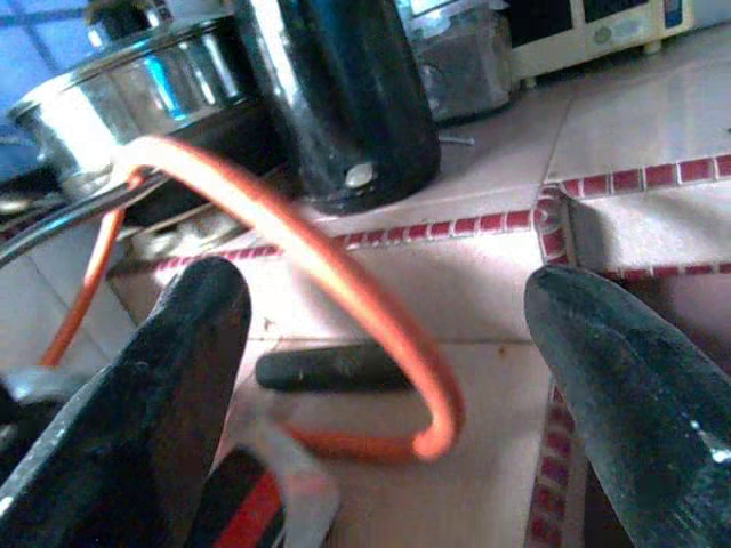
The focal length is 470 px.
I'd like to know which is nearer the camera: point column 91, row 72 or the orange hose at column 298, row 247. The orange hose at column 298, row 247 is closer.
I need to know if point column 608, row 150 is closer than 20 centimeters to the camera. no
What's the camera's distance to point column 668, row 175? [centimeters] The camera is 31.3 centimeters from point column 668, row 175.
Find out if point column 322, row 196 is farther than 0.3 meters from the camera yes
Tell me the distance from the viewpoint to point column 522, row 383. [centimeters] The camera is 32.6 centimeters from point column 522, row 383.
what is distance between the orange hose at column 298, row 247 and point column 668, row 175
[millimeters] They're about 271 millimeters apart.
